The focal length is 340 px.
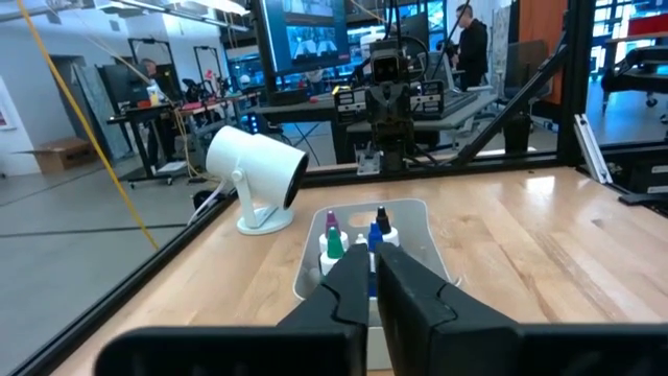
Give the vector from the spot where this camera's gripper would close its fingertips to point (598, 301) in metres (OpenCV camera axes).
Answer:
(0.260, 0.095, 0.236)

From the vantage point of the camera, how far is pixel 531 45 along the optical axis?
366.5 cm

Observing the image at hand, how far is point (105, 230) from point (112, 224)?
0.11m

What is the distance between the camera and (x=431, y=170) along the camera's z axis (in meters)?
0.77

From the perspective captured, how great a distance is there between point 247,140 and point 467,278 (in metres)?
0.40

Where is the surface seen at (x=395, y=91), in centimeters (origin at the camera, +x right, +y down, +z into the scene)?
(9.7, -16.6, 56.2)

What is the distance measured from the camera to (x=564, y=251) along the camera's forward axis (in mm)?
435

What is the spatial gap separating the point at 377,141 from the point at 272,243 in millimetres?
340

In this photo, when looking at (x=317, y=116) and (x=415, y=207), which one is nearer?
(x=415, y=207)

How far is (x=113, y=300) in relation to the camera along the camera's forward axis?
1.415ft

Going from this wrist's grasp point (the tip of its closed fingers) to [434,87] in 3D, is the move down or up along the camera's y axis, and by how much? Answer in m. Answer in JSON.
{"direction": "up", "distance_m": 0.200}

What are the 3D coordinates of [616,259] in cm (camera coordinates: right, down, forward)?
(34.0, 8.3, 40.6)

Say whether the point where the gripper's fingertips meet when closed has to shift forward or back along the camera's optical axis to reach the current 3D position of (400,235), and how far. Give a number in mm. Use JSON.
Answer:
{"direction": "forward", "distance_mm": 340}

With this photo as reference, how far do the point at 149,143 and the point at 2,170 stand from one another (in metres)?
2.62

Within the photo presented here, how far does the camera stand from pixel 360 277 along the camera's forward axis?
78 mm

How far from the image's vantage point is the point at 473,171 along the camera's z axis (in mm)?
755

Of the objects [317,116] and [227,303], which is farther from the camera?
[317,116]

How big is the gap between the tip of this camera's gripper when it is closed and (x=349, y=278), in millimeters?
33

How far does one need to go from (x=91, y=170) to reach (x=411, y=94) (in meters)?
5.72

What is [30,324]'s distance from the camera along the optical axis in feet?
5.79

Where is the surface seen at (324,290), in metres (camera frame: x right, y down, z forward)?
(-0.003, 0.021, 0.071)

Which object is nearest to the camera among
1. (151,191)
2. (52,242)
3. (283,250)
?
(283,250)

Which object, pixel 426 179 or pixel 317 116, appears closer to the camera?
pixel 426 179

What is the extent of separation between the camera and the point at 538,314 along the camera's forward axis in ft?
1.11

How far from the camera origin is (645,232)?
17.74 inches

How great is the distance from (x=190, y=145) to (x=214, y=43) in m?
1.90

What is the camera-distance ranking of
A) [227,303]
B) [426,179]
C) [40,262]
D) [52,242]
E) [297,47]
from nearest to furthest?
[227,303], [426,179], [297,47], [40,262], [52,242]
